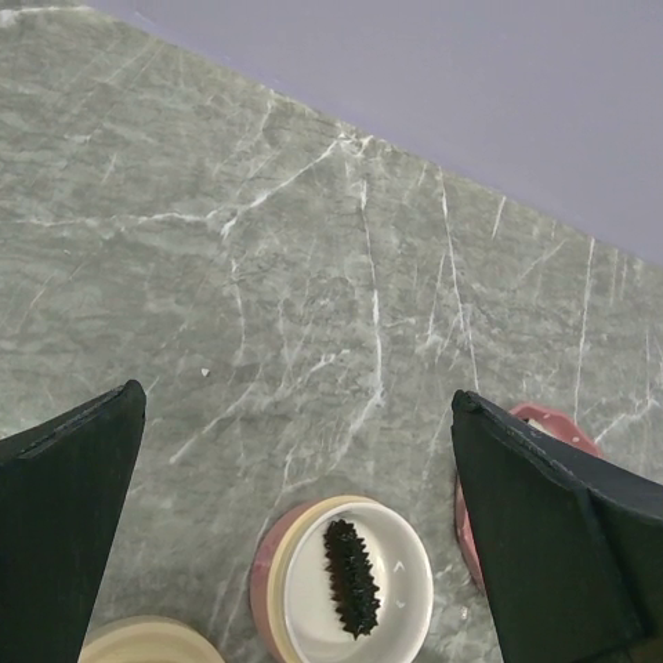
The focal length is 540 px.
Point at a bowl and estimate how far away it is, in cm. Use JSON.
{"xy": [293, 607], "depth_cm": 34.9}
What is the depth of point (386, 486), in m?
0.429
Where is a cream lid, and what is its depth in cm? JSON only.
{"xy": [136, 638], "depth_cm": 30.4}
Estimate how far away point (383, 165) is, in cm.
52.9
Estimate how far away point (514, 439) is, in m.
0.105
